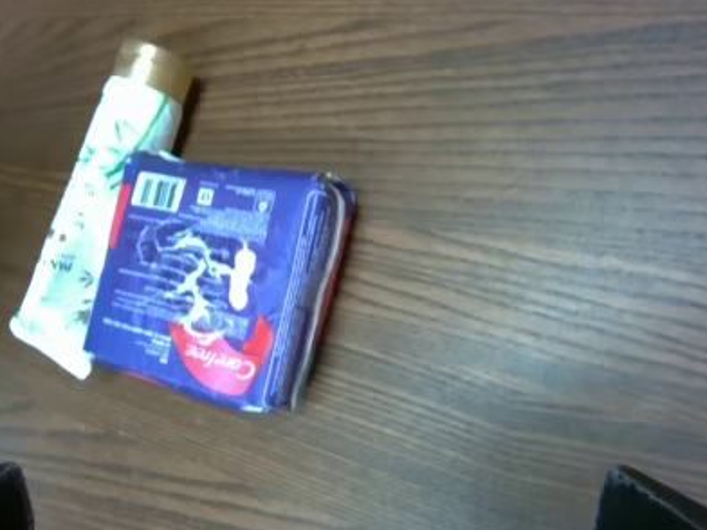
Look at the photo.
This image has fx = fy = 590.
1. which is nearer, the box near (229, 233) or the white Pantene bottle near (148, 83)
The closer one is the box.
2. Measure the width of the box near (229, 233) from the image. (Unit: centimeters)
I'd put it at 12.5 centimeters.
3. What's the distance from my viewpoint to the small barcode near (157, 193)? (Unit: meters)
0.316 meters from the camera.
